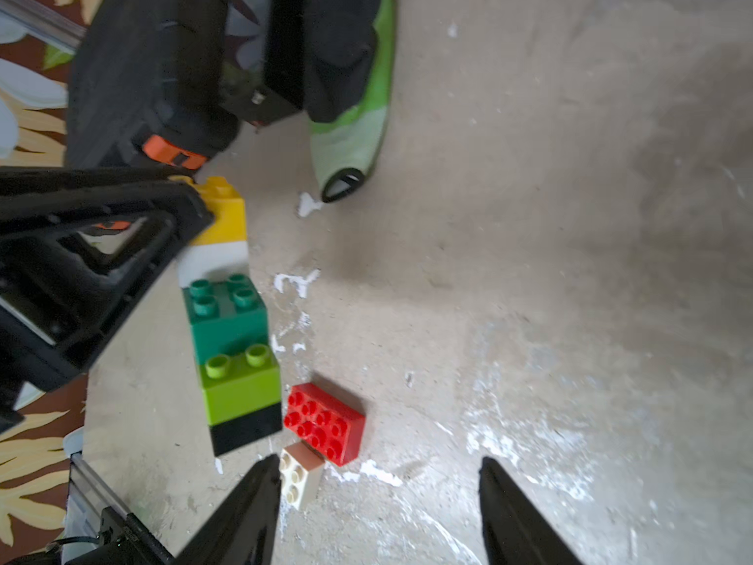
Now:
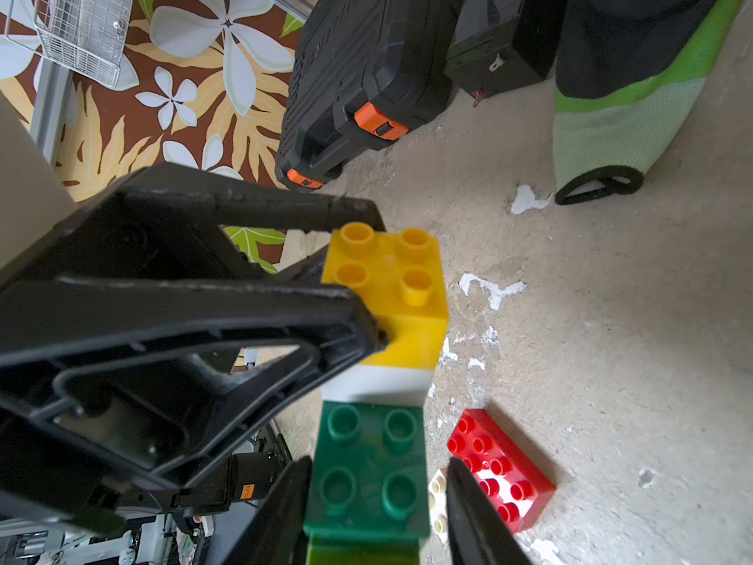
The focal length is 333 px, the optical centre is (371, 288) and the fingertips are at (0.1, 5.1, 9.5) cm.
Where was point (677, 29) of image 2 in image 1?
[360, 75]
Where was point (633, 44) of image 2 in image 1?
[344, 84]
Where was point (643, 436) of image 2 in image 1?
[402, 351]
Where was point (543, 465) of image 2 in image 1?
[354, 403]
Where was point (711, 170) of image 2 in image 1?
[400, 164]
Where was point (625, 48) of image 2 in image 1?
[341, 87]
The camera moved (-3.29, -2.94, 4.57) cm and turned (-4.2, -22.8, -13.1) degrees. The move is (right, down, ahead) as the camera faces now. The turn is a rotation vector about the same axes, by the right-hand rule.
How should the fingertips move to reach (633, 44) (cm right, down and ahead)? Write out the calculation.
Match in image 1: (344, 84)
Lens distortion: small, but non-square pixels can throw off triangulation
Depth ≈ 18.6 cm
Right of the camera ≈ 14.7 cm
Down from the camera ≈ -12.7 cm
Offset = (right, down, depth) − fingertips = (14.7, -12.7, 18.6) − (0.1, 5.1, 9.5) = (14.6, -17.8, 9.1) cm
Between the fingers? no
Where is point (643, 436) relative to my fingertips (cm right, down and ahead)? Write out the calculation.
Match in image 1: (402, 351)
Lens distortion: small
Without the rotation = (402, 351) rotated by (4.2, 22.8, 13.1) degrees = (531, 354)
Disparity in x = 531 − 643 = -112 px
Pixels from centre = 531 − 371 = 160 px
Depth = (focal length × move right − pixels from centre × move ahead) ÷ disparity = (333 × (-3.29) − 160 × 4.57) ÷ (-112) = (-1095.57 − 731.2) ÷ (-112) = -1826.77 ÷ (-112) = 16.3 cm
Right of the camera ≈ 13.3 cm
Down from the camera ≈ 6.8 cm
Offset = (right, down, depth) − fingertips = (13.3, 6.8, 16.3) − (0.1, 5.1, 9.5) = (13.2, 1.7, 6.8) cm
Between the fingers? no
